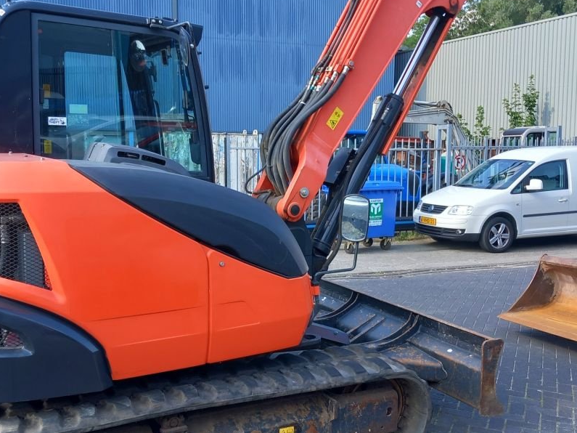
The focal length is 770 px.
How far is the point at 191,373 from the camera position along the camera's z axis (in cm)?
422

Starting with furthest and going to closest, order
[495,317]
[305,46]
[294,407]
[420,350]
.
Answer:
[305,46] → [495,317] → [420,350] → [294,407]

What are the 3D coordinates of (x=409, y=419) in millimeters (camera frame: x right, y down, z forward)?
(745, 1247, 4662)

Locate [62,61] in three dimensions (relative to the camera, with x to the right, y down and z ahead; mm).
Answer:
(-1209, -825, 4114)

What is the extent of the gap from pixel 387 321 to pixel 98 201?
2921 millimetres

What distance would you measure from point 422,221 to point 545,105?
15308mm

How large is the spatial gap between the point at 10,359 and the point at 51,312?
275mm

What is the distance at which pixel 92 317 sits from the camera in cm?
352

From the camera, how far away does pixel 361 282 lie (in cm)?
1058

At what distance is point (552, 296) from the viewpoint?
764cm

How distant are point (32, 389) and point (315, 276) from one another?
218 cm

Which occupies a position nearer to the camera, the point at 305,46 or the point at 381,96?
the point at 381,96

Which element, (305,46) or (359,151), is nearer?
(359,151)

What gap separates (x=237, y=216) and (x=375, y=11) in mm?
1966

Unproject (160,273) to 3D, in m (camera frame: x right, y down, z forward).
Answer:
(-0.62, 0.28, 3.67)

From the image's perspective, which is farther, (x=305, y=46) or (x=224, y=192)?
(x=305, y=46)

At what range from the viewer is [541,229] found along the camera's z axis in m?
14.0

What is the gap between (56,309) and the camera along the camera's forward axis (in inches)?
136

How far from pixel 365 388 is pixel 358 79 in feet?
6.54

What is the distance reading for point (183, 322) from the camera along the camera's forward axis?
379 centimetres

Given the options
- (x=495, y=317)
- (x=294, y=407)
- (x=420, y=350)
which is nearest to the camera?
(x=294, y=407)

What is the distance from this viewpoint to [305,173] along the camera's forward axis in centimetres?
477

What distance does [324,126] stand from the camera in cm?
492
